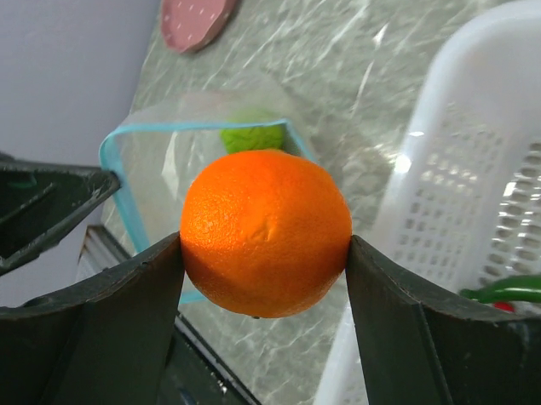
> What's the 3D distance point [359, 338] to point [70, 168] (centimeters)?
approx. 19.6 cm
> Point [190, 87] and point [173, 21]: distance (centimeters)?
approx. 14.0 cm
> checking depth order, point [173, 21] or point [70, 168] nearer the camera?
point [70, 168]
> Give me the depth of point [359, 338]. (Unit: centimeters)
approx. 12.0 cm
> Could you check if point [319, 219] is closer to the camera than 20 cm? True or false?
true
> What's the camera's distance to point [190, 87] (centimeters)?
approx. 54.4 cm
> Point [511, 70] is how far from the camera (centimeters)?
approx. 19.0 cm
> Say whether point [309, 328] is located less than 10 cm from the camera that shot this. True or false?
false
